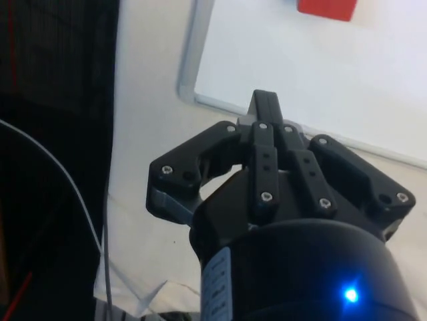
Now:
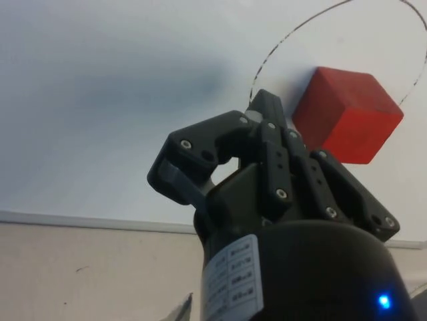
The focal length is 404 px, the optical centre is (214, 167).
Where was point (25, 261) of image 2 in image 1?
hidden
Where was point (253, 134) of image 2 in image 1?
moved
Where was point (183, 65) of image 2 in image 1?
out of view
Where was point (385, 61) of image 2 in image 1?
out of view
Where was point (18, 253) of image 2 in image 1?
hidden
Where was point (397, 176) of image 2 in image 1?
out of view
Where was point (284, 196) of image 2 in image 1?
moved
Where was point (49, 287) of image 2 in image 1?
hidden
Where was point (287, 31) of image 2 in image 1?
out of view
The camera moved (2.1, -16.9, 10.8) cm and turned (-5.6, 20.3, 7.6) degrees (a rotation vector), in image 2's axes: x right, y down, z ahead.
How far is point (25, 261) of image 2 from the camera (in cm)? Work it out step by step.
In image 1: hidden, so can't triangulate
Depth by eye ≈ 41.4 cm
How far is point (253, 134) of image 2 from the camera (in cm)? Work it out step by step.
In image 1: it moved, so can't triangulate
Depth by eye ≈ 18.8 cm
